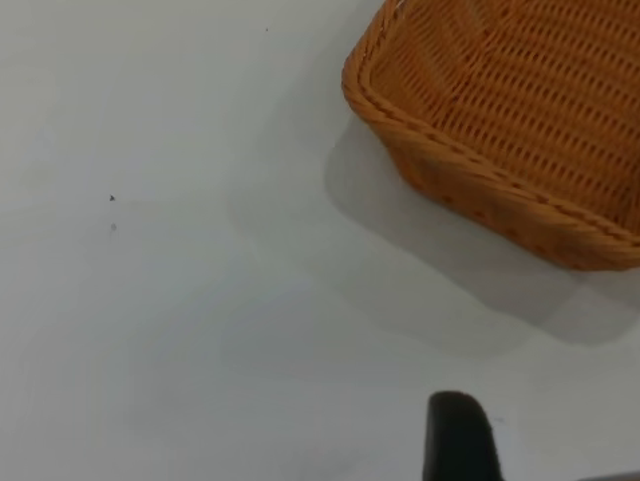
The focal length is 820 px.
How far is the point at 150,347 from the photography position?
44.5 cm

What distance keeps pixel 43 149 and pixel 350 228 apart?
7.71 inches

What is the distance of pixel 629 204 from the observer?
471 mm

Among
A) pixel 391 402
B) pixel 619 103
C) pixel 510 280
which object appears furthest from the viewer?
pixel 619 103

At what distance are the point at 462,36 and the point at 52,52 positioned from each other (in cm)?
26.6

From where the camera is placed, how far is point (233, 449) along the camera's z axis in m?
0.417

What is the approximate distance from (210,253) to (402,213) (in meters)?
0.115

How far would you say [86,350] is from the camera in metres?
0.445

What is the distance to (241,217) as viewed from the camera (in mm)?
485

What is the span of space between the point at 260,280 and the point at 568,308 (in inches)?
6.77

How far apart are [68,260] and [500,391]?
0.252 metres

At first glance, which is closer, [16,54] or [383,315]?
[383,315]

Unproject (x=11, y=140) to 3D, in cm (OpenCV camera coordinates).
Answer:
(-19.1, -6.2, 51.3)

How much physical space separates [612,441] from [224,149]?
277mm

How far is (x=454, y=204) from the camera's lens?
468 millimetres

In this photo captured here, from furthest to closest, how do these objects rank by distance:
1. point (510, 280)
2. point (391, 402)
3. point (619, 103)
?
point (619, 103), point (510, 280), point (391, 402)

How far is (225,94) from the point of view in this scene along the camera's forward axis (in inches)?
20.85

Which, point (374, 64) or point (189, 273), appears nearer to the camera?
point (374, 64)

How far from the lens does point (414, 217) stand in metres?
0.484

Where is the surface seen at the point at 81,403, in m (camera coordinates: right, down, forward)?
(-0.125, 0.086, 0.430)

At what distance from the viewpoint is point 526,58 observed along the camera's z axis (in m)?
0.528

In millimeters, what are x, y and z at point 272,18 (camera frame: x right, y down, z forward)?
(-32, -150, 561)

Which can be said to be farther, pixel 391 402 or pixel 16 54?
pixel 16 54
